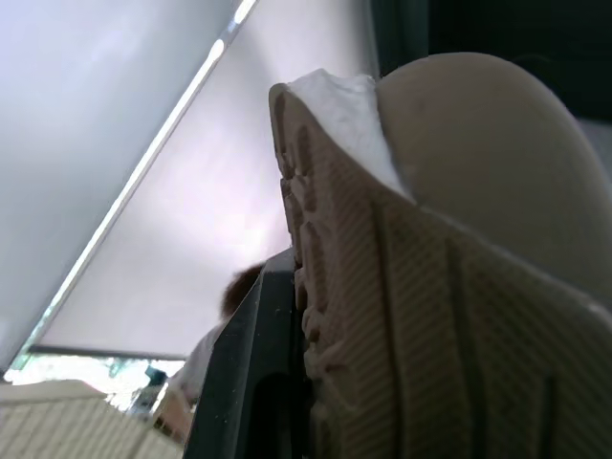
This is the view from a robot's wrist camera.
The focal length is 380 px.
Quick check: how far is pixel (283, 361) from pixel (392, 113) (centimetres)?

around 5 cm

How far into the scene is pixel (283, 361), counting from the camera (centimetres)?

around 6 cm

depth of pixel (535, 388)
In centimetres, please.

around 5 cm

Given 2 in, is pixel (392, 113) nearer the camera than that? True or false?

false

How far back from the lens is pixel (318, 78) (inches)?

around 3 in

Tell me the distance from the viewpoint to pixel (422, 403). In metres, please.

around 0.05 m

